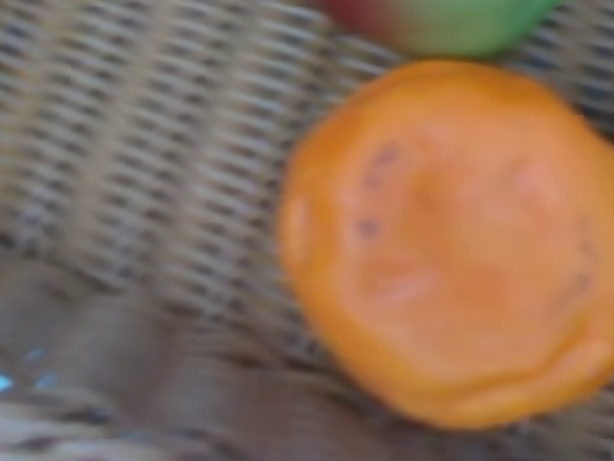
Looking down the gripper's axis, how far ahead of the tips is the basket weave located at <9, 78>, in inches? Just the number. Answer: 5.4
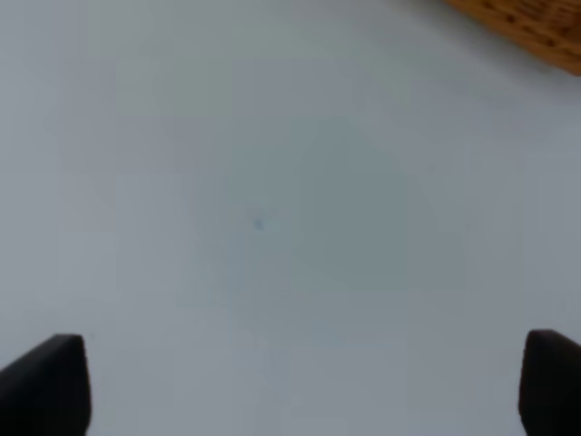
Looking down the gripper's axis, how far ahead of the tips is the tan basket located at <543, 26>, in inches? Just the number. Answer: 9.2
